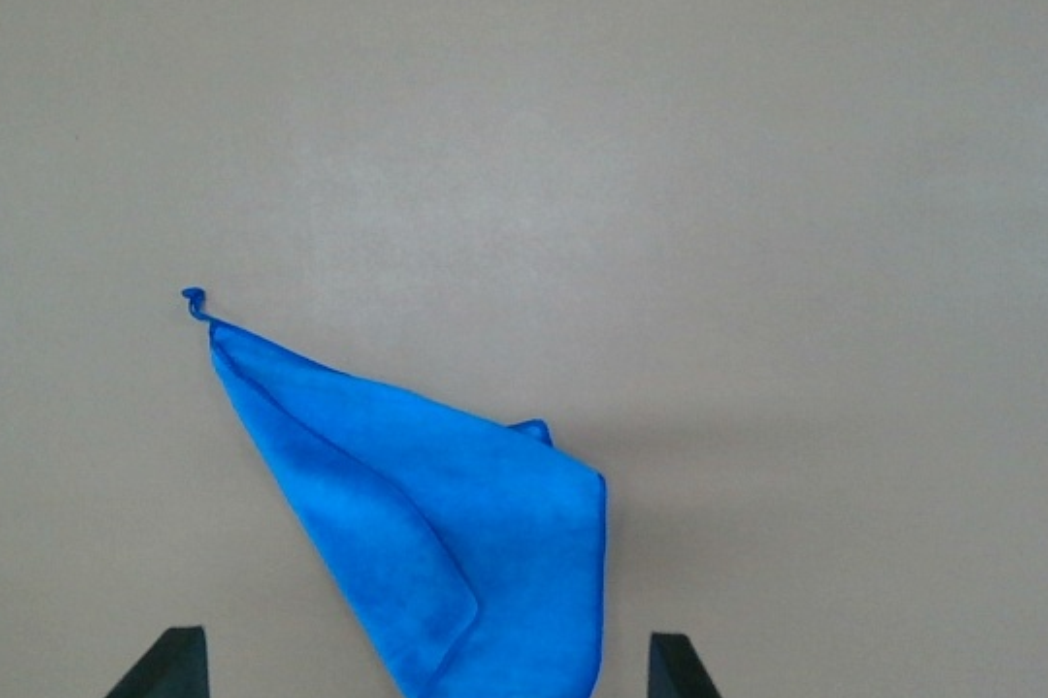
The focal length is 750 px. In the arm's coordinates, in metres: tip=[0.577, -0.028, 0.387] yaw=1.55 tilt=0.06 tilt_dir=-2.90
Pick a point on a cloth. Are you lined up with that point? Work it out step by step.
Cloth: pixel (455, 528)
Spot straight below the gripper: (472, 425)
Offset right in the image: about -0.014 m
Offset up in the image: about -0.076 m
Image right, in the arm's axes = (cos(yaw), sin(yaw)) = (cos(1.55), sin(1.55)) = (0.021, 1.000)
Image up, in the arm's axes = (-sin(yaw), cos(yaw)) = (-1.000, 0.021)
Move = offset right * image right + offset up * image up = -0.014 * (0.021, 1.000) + (-0.076) * (-1.000, 0.021) = (0.076, -0.016) m
Target = tip + move = (0.577, -0.028) + (0.076, -0.016) = (0.653, -0.044) m
Length of the move = sqrt(0.076^2 + (-0.016)^2) = 0.078 m
Lined up (within 0.02 m)? 0.078 >= 0.02, so no
